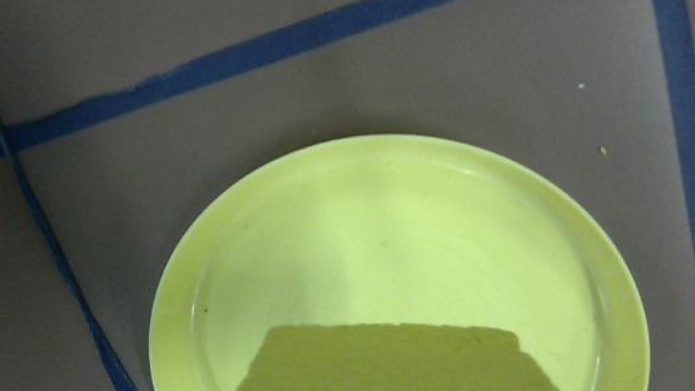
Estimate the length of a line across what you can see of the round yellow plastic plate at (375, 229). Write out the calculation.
Physical size ~ 18.2 cm
Edges: (153, 313), (642, 310)
Apparent size = sqrt((642 - 153)**2 + (313 - 310)**2) = 489 px
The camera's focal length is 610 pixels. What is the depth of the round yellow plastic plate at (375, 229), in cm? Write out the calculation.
Distance = focal length * physical size / apparent size = 610 * 18.2 / 489 = 22.7 cm
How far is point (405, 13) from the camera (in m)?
0.206
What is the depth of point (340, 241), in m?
0.233
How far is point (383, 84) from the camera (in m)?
0.214
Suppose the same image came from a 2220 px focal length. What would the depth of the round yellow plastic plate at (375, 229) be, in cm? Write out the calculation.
Distance = focal length * physical size / apparent size = 2220 * 18.2 / 489 = 82.6 cm
